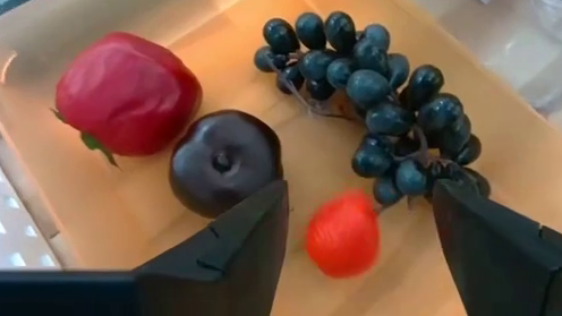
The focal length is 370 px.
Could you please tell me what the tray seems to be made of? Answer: The tray seems to be made of plastic.
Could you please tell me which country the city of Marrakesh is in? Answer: Marrakesh is in Morocco.
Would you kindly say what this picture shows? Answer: It shows several red and dark fruits, which may be artificial, on a light orange tray with black gripper fingers in front.
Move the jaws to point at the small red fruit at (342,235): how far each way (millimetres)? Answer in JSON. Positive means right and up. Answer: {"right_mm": -5, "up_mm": -48}
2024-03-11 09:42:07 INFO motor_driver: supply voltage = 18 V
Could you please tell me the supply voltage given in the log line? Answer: 18 V
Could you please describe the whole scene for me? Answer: A light orange tray holds a bunch of dark grapes, a round dark purple fruit, a larger red fruit with green at its base and a smaller bright red fruit. Two black gripper fingers reach in from the bottom of the view. Some white and pale items can be seen beyond the edges of the tray.
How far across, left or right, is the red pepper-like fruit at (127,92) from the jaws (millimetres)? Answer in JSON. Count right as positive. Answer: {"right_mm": -106}
